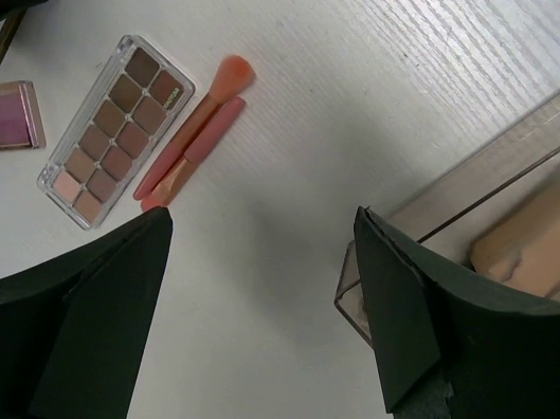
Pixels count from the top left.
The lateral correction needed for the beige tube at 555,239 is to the right.
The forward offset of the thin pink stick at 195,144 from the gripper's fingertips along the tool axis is 89mm.
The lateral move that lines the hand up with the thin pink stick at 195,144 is 45mm left.
